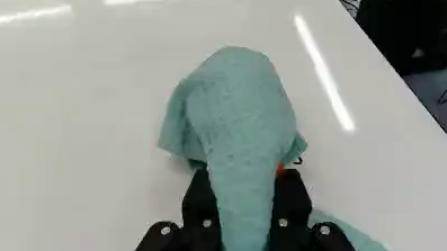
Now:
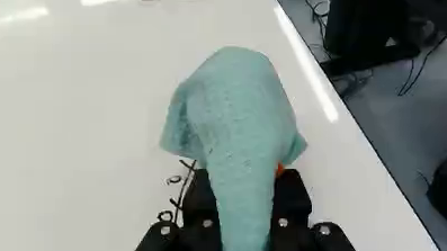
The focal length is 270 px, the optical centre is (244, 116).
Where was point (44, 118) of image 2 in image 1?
[86, 92]
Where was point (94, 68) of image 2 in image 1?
[138, 45]
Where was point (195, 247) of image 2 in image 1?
on the gripper
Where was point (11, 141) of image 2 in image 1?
[51, 113]
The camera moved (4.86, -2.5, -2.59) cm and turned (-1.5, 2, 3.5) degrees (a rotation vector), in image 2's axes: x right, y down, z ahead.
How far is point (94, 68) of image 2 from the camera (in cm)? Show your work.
In image 1: (138, 45)
Lens distortion: small
With the camera's turn undone = (138, 45) rotated by (1.5, -2, -3.5) degrees = (122, 43)
Parallax in x = 122 − 94 = 28 px
Pixels from centre = 122 − 244 = -122 px
Depth = (focal length × move right − pixels from centre × move ahead) / parallax = (270 × 4.86 − (-122) × (-2.59)) / 28 = (1312.2 − 315.98) / 28 = 996.22 / 28 = 35.6 cm
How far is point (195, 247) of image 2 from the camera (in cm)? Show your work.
In image 1: it moves with the camera, so can't triangulate
Depth by eye ≈ 11.7 cm
